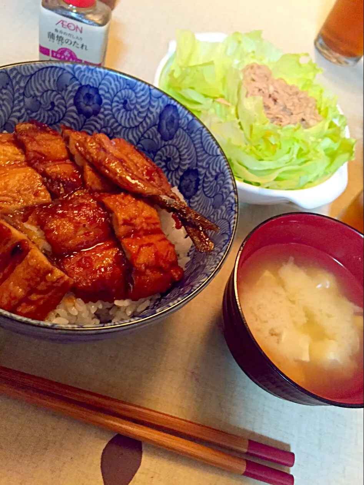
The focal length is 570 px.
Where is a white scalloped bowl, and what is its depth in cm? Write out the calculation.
Location: (273, 195)
Edge pixels: (168, 43), (317, 206)
Size in the image = sqrt((317 - 168)^2 + (206 - 43)^2) = 221 px
Actual size ≈ 18.7 cm
Distance = focal length * actual size / size in the image = 570 * 18.7 / 221 = 48.2 cm
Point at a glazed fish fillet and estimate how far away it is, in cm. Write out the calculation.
Location: (142, 181)
Edge pixels: (63, 130), (212, 242)
Size in the image = sqrt((212 - 63)^2 + (242 - 130)^2) = 186 px
Actual size ≈ 13.1 cm
Distance = focal length * actual size / size in the image = 570 * 13.1 / 186 = 40.1 cm
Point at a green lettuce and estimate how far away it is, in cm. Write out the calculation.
Location: (247, 115)
Edge pixels: (177, 46), (333, 171)
Size in the image = sqrt((333 - 177)^2 + (171 - 46)^2) = 200 px
Actual size ≈ 18.1 cm
Distance = focal length * actual size / size in the image = 570 * 18.1 / 200 = 51.6 cm
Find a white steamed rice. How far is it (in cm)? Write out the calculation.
Location: (120, 306)
Edge pixels: (59, 324), (186, 235)
Size in the image = sqrt((186 - 59)^2 + (324 - 235)^2) = 155 px
Actual size ≈ 10.6 cm
Distance = focal length * actual size / size in the image = 570 * 10.6 / 155 = 39.0 cm
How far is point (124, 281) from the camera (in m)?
0.388
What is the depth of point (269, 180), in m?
0.489
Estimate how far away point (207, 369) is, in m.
0.422
